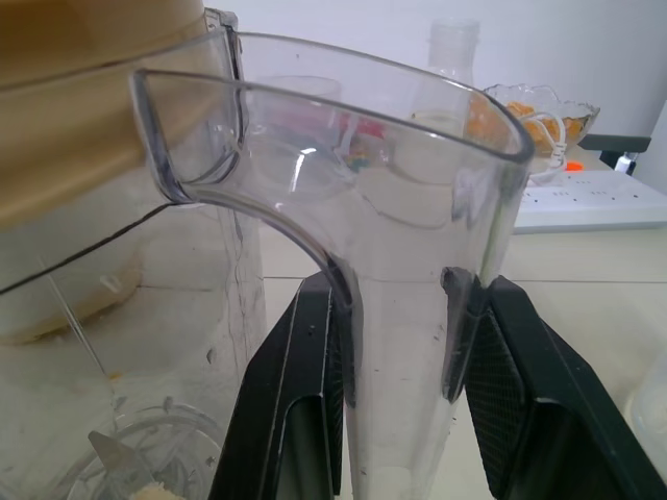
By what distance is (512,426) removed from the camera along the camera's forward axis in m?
0.06

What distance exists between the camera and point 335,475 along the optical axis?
0.07 m

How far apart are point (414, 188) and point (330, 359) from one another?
9.4 centimetres

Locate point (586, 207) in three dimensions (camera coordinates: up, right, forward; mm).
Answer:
(40, 244, 388)

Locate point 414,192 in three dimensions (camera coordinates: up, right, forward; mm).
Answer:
(20, 30, 146)

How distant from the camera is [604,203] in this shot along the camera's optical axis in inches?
15.34

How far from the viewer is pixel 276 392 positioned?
0.06 m

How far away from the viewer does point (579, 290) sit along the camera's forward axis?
1.056 ft

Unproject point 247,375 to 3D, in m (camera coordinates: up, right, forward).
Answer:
(-0.019, -0.013, 0.063)

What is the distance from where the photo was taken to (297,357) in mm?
64

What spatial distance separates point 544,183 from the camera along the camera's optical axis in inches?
16.68

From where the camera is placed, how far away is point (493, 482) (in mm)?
71

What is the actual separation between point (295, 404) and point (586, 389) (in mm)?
44

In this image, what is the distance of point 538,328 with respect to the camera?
68 mm
